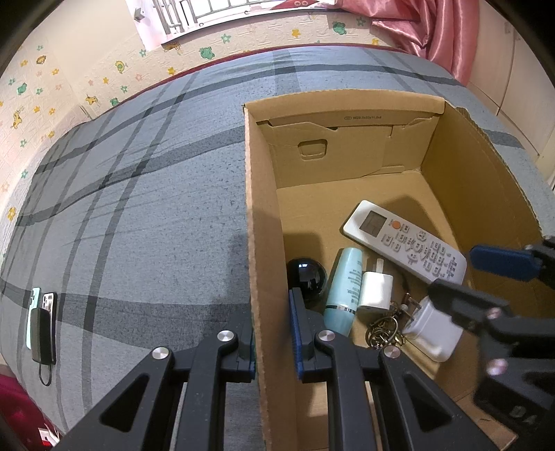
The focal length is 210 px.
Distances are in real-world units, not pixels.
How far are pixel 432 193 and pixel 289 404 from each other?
0.271m

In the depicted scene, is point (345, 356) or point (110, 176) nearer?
point (345, 356)

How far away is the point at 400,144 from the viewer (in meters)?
0.197

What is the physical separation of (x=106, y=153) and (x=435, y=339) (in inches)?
30.02

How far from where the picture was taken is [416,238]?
170 millimetres

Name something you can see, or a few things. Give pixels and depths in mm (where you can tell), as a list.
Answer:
- dark power bank (41, 318)
- pink curtain (416, 31)
- grey plaid cover (138, 207): 293 mm
- large white charger (432, 334): 124 mm
- open cardboard box (263, 215): 118 mm

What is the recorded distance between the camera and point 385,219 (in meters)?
0.190

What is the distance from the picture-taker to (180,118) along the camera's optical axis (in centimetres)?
41.2

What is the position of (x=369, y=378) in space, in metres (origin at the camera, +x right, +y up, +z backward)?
(0.036, -0.052, -0.063)

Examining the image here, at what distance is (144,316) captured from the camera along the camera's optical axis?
20.2 cm

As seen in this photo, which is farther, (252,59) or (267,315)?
(252,59)

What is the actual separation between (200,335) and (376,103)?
0.279 meters

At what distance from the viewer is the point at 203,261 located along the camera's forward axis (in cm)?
22.5

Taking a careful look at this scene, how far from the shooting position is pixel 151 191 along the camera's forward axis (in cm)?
30.4

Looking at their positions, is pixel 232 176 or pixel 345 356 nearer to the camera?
pixel 345 356

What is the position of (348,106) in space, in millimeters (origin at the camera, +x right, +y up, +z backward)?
(68, 122, -158)

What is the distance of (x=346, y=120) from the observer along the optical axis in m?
0.173

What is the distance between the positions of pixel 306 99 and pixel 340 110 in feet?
0.112
